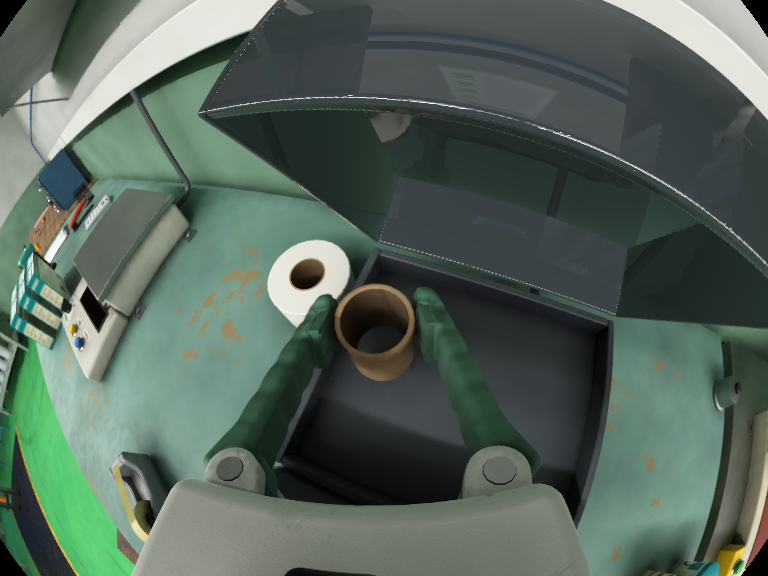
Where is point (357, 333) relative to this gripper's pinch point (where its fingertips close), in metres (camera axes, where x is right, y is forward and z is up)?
(-0.015, 0.024, -0.016)

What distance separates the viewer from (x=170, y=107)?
1.130 ft

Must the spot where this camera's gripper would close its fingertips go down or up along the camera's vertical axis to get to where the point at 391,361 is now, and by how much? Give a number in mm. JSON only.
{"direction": "down", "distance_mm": 23}

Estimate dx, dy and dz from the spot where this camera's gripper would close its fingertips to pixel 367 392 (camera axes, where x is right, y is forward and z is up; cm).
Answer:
(-0.8, 3.2, -6.5)

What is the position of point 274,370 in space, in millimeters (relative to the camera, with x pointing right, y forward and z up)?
(-48, 110, -36)

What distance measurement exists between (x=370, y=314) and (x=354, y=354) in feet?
0.171

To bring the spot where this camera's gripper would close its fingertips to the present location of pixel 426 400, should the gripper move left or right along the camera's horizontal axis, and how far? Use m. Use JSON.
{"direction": "right", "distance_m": 0.038}

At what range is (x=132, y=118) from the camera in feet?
1.283

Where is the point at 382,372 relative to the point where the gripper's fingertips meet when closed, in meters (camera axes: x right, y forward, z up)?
(0.004, -0.008, -0.036)

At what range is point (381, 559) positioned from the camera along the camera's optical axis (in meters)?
0.033

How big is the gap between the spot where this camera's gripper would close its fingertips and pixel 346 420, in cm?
9.2

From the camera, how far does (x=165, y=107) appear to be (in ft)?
1.135

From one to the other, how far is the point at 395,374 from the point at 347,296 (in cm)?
6.5

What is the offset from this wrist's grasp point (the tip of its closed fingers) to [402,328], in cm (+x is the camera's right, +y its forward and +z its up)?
(1.8, 2.3, -1.2)

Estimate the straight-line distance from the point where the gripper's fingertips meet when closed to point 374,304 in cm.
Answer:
0.9

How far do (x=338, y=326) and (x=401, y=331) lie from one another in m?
0.067

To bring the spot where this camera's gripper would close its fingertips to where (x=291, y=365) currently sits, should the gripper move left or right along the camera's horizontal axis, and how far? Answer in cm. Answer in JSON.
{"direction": "left", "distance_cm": 3.7}

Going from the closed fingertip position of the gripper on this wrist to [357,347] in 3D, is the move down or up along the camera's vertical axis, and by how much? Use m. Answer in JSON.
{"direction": "down", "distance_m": 0.032}

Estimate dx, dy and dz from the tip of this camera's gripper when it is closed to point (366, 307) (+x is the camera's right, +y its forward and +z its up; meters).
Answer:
(-0.007, 0.007, 0.004)

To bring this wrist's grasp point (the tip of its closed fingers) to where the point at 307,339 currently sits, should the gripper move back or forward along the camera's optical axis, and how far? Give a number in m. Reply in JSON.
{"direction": "back", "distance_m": 0.039}
